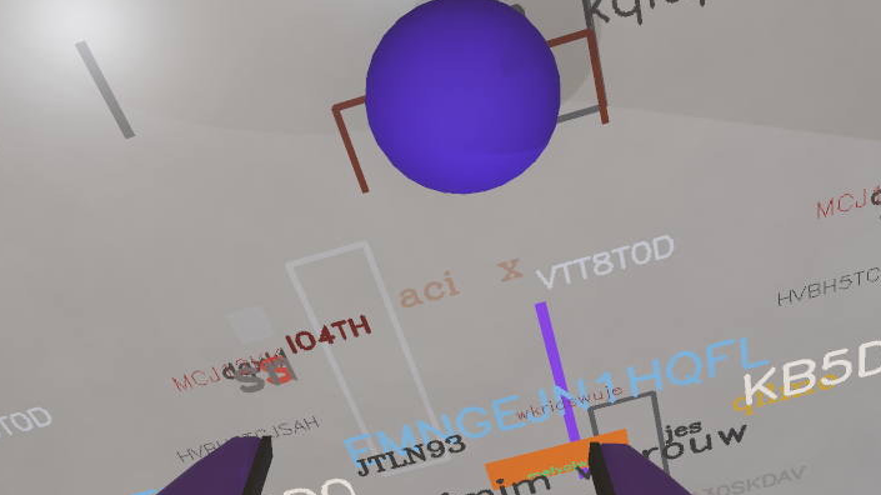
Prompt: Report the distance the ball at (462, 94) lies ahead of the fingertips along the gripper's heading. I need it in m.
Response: 0.117 m.

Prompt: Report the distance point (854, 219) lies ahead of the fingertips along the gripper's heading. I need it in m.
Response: 0.204 m.

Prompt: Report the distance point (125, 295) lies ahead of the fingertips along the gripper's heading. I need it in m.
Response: 0.184 m.

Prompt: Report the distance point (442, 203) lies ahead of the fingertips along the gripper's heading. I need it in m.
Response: 0.189 m.

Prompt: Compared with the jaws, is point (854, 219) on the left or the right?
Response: Right.

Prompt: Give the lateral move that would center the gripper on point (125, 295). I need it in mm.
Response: Left: 136 mm.

